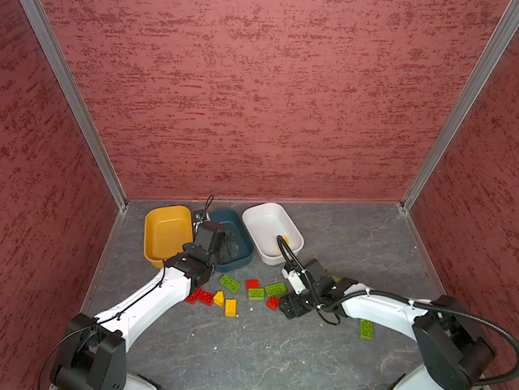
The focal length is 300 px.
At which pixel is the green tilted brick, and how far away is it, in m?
(226, 280), 0.985 m
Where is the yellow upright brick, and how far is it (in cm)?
(230, 305), 94.2 cm
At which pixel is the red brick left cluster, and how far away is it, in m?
(206, 299), 0.946 m
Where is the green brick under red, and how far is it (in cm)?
(253, 294), 95.9 cm
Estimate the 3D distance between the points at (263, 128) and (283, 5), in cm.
34.4
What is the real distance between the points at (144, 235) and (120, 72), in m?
0.508
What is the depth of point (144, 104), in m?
0.949
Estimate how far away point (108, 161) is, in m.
1.119
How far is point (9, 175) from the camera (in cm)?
69.3
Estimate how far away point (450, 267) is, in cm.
102.0
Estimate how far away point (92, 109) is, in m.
0.964
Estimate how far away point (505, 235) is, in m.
0.795
